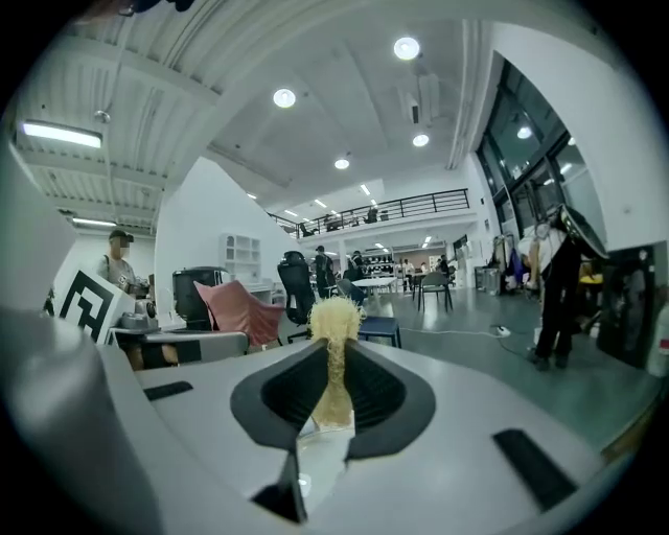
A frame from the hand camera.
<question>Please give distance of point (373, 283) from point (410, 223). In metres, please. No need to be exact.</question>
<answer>About 4.02 m</answer>
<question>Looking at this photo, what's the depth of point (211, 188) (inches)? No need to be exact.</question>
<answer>About 97 in</answer>
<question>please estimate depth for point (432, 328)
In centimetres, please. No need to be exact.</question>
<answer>About 182 cm</answer>
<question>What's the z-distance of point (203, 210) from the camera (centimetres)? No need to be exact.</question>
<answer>About 235 cm</answer>
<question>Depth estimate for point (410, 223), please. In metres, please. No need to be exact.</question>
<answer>About 4.67 m</answer>
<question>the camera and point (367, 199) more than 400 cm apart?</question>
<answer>Yes</answer>
